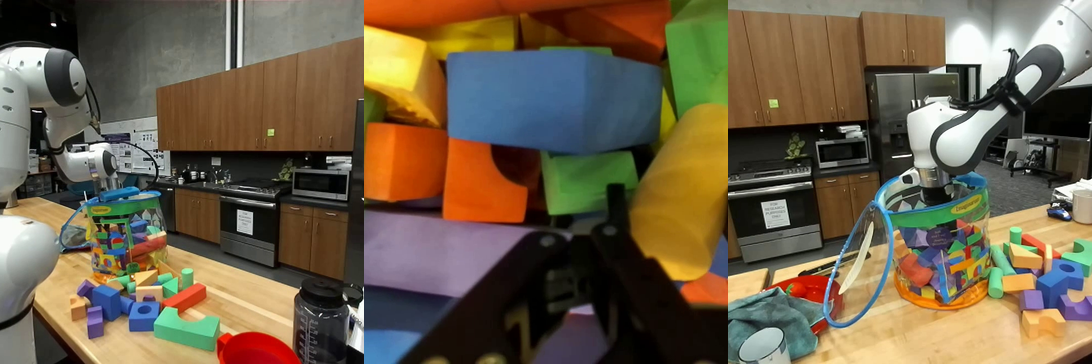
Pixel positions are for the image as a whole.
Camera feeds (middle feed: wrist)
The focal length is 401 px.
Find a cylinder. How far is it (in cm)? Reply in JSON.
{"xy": [698, 151], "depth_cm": 16.8}
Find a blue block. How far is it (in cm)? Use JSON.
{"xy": [517, 98], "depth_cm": 16.3}
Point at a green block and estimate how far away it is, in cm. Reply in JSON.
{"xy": [715, 41], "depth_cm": 18.0}
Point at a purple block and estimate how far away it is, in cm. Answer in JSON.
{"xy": [430, 252], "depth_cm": 20.4}
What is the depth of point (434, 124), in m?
0.22
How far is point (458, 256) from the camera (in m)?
0.20
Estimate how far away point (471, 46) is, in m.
0.20
